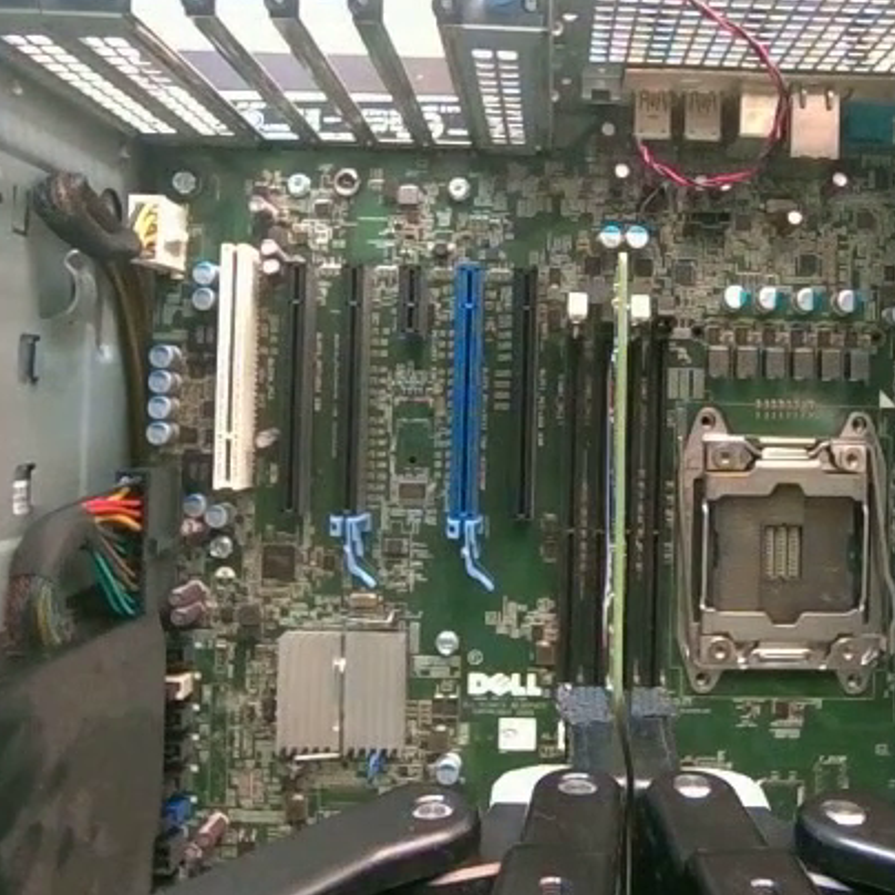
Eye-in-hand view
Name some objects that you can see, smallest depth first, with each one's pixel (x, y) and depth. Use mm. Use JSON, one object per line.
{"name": "multicolored cable bundle", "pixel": [96, 541], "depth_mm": 268}
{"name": "white expansion slot", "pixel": [238, 324], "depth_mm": 305}
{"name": "blue expansion slot", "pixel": [464, 521], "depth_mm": 307}
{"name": "black memory slot", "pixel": [297, 309], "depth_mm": 311}
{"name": "black memory slot", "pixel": [351, 300], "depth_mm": 312}
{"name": "black memory slot", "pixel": [526, 280], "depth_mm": 315}
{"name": "black memory slot", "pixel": [574, 426], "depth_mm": 316}
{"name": "black memory slot", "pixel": [647, 395], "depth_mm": 316}

